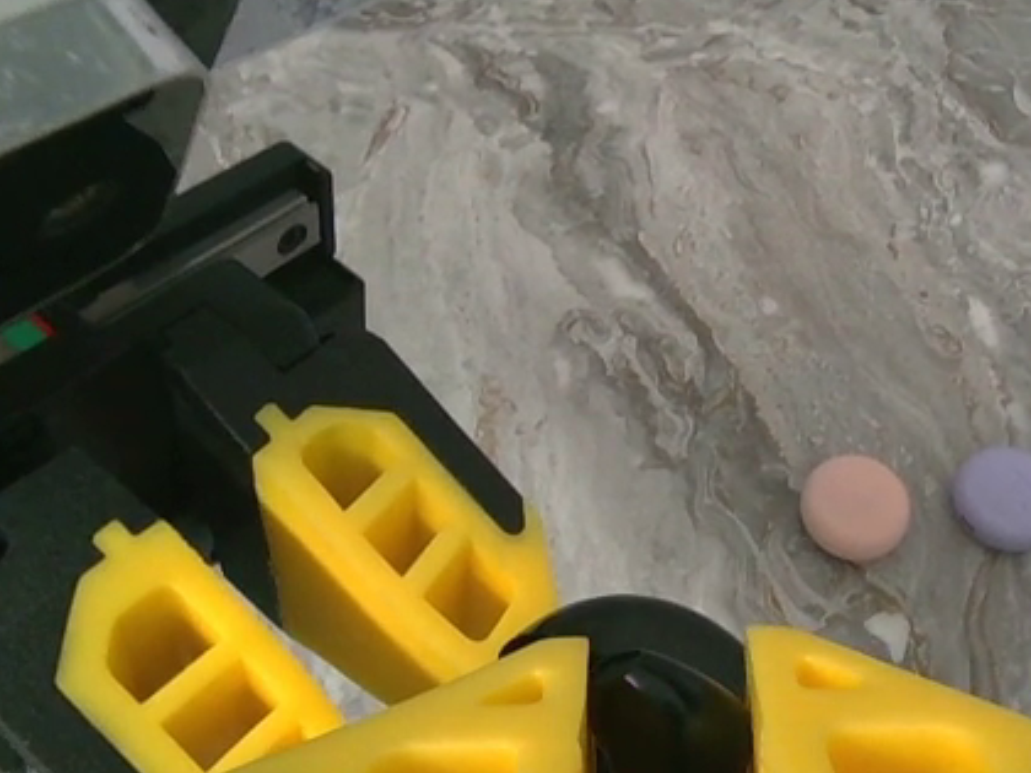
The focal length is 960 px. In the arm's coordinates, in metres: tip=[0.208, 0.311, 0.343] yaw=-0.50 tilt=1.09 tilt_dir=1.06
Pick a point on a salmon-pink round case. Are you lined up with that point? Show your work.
Salmon-pink round case: at (855, 509)
Where the gripper would land if it went straight down: (669, 680)
Gap right in the image ≈ 0.089 m
Gap up in the image ≈ 0.164 m
Image right, in the arm's axes = (cos(yaw), sin(yaw)) = (cos(-0.50), sin(-0.50)) = (0.878, -0.479)
Image up, in the arm's axes = (-sin(yaw), cos(yaw)) = (0.479, 0.878)
Move = gap right × image right + gap up × image up = 0.089 × (0.878, -0.479) + 0.164 × (0.479, 0.878) = (0.157, 0.101) m
Target = tip + move = (0.208, 0.311) + (0.157, 0.101) = (0.365, 0.412) m
Length of the move = √(0.157² + 0.101²) = 0.187 m
Lined up (within 0.02 m)? 0.187 ≥ 0.02, so no
